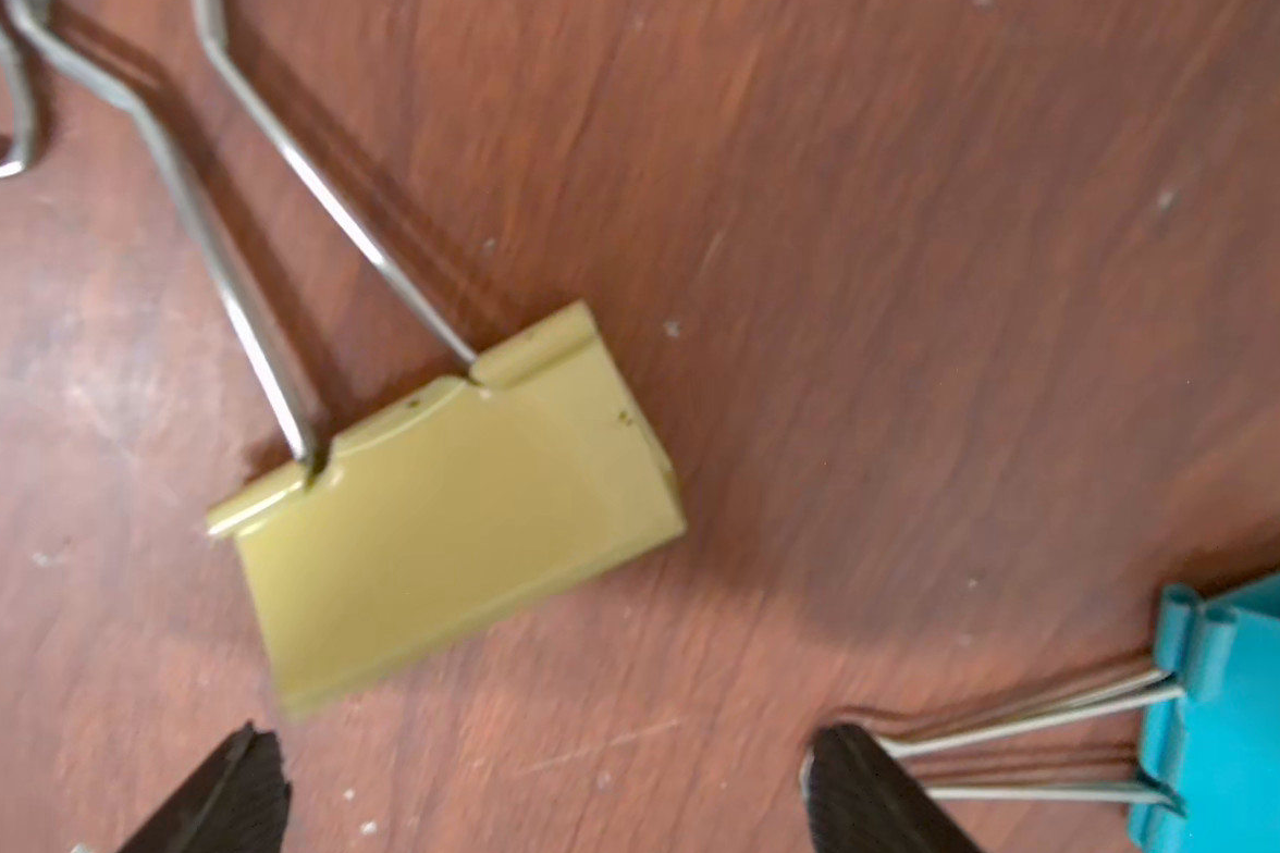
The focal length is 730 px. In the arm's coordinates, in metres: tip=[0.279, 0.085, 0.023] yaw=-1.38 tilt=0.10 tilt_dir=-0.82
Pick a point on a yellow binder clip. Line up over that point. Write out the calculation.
Yellow binder clip: at (348, 539)
Spot straight below the gripper: (549, 675)
Gap right in the image ≈ -0.025 m
Gap up in the image ≈ 0.031 m
Image right, in the arm's axes = (cos(yaw), sin(yaw)) = (cos(-1.38), sin(-1.38)) = (0.190, -0.982)
Image up, in the arm's axes = (-sin(yaw), cos(yaw)) = (0.982, 0.190)
Move = gap right × image right + gap up × image up = -0.025 × (0.190, -0.982) + 0.031 × (0.982, 0.190) = (0.026, 0.030) m
New position = tip + move = (0.279, 0.085) + (0.026, 0.030) = (0.305, 0.115) m
Distance to move = √(0.026² + 0.030²) = 0.040 m
Lined up before moving (within 0.02 m)? 0.040 ≥ 0.02, so no
